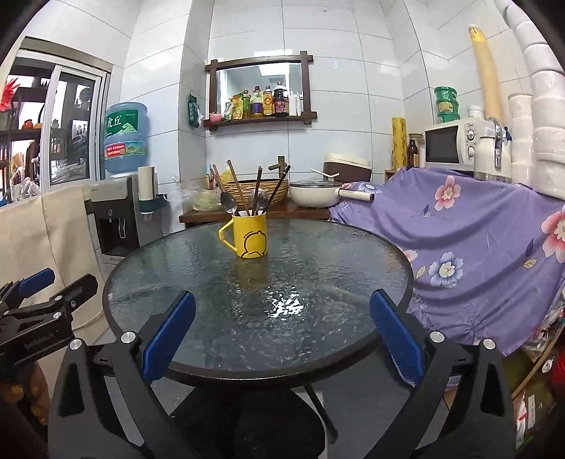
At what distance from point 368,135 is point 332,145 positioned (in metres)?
0.29

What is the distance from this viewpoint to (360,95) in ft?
4.25

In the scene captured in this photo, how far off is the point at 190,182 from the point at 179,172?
0.15 meters

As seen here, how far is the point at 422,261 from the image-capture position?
0.68 meters

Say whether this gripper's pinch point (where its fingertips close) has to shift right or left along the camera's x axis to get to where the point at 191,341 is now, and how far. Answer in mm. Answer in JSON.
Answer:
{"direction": "left", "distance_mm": 125}

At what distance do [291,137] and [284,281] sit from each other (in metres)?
1.23

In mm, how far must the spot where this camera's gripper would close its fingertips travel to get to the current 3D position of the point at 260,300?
244

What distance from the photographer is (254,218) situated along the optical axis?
1.667ft

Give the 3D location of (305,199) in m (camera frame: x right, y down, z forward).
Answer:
(0.120, -0.141, 1.082)

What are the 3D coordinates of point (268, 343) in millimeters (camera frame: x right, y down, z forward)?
(-18, 151, 256)

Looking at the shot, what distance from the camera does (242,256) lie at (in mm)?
535

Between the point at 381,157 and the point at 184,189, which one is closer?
the point at 184,189

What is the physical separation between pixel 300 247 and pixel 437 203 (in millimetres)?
675

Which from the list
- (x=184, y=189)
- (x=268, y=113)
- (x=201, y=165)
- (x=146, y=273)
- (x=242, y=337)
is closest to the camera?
(x=242, y=337)

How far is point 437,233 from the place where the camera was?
0.64m

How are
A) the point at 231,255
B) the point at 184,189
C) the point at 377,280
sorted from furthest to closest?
the point at 184,189, the point at 231,255, the point at 377,280

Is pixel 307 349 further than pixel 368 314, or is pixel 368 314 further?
pixel 368 314

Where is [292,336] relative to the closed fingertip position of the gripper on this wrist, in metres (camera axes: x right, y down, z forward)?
(0.013, 0.110, 0.139)

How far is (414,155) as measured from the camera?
107.5 cm

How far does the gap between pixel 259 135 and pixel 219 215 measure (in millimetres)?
691

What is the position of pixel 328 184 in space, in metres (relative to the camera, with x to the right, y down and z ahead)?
(0.231, -0.212, 1.044)

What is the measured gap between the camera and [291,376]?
0.20 metres

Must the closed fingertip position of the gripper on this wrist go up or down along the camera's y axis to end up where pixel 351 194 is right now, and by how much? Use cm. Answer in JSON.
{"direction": "up", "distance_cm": 19.9}

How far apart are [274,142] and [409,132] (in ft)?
3.26

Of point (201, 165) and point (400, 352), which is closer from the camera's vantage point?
point (400, 352)

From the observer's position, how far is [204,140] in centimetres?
140.8

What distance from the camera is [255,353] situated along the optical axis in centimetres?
23.7
